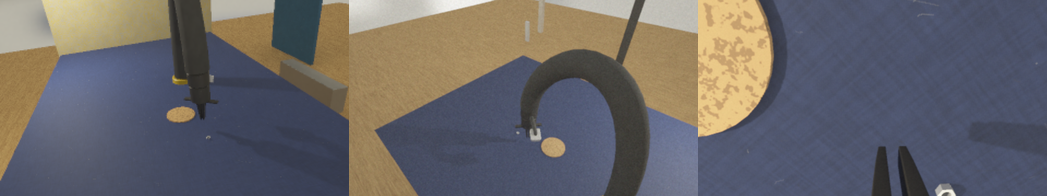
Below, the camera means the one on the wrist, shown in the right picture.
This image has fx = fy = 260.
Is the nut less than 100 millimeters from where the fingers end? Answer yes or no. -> yes
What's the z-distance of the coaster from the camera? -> About 115 millimeters.
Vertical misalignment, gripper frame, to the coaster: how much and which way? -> 43 millimeters up relative to the gripper axis.
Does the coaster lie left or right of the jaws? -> Left, as far as I can tell.
